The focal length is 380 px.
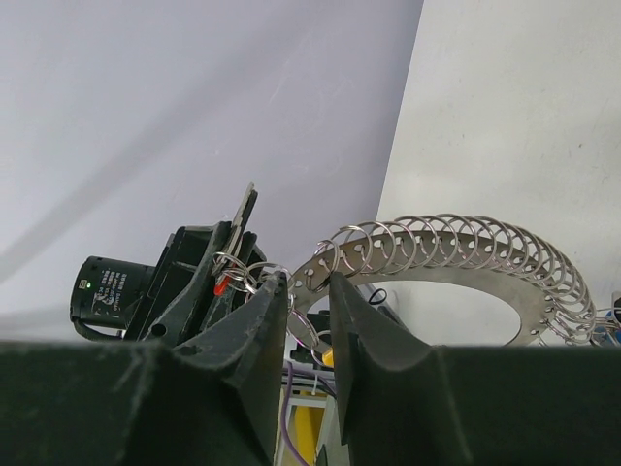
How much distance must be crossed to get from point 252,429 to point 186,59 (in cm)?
81.0

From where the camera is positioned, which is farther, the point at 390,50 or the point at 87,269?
the point at 390,50

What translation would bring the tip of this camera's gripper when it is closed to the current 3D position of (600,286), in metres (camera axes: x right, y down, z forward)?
(0.193, 0.016, 0.099)

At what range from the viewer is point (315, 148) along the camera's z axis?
0.80 metres

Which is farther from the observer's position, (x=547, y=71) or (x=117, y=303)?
(x=547, y=71)

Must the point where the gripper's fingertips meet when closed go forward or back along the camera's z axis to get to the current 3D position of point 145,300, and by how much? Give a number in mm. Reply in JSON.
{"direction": "forward", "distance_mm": 102}

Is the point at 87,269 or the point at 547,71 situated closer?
the point at 87,269

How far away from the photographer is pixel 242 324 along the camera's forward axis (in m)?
0.09

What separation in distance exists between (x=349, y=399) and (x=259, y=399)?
18 mm

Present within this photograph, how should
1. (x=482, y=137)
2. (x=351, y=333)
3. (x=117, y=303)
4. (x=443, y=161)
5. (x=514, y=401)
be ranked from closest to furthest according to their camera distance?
(x=514, y=401), (x=351, y=333), (x=117, y=303), (x=482, y=137), (x=443, y=161)

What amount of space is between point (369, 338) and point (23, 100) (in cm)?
89.8

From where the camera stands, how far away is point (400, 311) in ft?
1.89

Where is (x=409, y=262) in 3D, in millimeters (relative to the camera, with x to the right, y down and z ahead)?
(39, 11, 151)

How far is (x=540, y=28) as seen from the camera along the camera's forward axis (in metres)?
0.35

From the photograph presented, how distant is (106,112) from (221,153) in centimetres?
23.6

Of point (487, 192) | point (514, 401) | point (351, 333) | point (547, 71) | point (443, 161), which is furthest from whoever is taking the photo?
point (443, 161)

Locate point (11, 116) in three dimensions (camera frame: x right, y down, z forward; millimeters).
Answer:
(-582, -231, 723)

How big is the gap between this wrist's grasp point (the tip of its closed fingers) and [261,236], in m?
0.68

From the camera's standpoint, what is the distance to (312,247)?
0.84 metres

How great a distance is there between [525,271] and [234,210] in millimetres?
698

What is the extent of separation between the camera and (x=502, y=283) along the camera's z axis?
0.16 metres

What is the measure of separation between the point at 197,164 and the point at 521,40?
60.3 cm

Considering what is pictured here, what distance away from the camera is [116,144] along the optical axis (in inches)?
29.67

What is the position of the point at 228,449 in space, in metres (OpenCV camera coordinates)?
(-0.013, 0.033, 0.058)

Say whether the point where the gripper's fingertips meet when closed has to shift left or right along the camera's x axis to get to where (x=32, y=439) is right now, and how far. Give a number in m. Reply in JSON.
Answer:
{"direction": "left", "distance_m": 0.020}

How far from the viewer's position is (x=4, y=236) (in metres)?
0.77

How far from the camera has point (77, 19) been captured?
2.301ft
